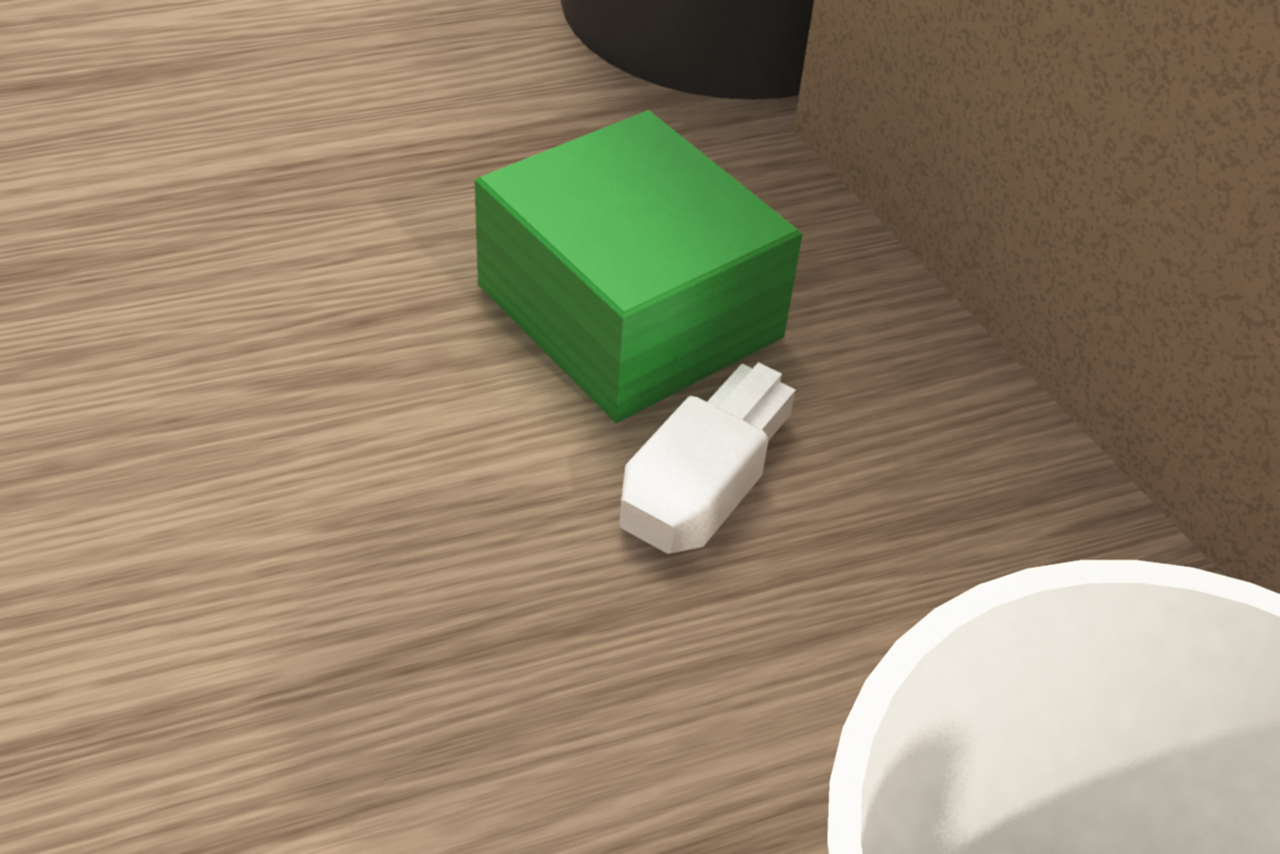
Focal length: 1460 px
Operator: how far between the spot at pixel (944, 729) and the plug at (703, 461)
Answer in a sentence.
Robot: The segment joining the spot at pixel (944, 729) and the plug at (703, 461) has a length of 9.8cm.
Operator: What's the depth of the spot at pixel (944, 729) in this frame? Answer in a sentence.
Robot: In camera coordinates, the spot at pixel (944, 729) has a depth of 16.3cm.
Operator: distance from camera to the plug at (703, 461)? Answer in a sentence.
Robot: In this image, the depth of the plug at (703, 461) is roughly 25.4cm.
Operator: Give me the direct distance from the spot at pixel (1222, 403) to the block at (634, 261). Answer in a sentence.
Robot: The straight-line distance between the spot at pixel (1222, 403) and the block at (634, 261) is 10.4cm.
